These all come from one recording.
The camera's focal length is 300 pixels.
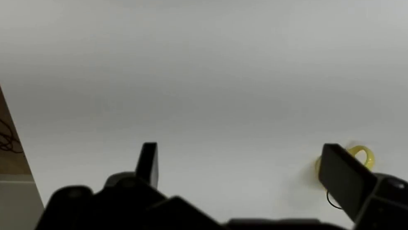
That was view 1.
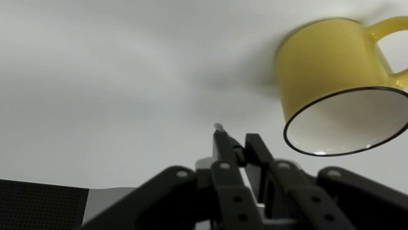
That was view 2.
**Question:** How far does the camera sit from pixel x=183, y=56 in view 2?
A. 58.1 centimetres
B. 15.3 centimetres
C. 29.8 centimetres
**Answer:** C

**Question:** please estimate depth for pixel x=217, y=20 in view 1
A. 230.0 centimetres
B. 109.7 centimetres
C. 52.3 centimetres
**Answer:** C

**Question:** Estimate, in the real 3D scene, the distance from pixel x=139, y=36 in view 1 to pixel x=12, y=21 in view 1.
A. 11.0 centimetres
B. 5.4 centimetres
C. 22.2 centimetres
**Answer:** C

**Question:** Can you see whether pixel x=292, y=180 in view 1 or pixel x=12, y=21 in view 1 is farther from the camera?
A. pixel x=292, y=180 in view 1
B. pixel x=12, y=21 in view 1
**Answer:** A

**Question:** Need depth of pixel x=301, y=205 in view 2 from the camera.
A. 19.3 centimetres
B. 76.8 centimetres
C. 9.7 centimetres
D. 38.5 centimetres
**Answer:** C

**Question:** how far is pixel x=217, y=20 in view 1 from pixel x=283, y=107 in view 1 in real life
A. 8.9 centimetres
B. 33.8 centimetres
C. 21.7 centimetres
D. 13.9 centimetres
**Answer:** C

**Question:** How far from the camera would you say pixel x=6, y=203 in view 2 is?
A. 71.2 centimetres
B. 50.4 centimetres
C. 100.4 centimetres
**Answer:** A

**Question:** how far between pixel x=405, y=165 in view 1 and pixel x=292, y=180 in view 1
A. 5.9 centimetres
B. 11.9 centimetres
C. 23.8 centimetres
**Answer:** C

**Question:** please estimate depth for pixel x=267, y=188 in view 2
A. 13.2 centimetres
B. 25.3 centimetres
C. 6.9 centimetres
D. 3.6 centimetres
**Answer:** A

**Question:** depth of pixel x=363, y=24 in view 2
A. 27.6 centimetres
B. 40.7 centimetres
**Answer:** A

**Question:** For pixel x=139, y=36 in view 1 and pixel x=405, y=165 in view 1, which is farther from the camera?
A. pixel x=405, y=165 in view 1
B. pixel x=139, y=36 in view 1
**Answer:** A

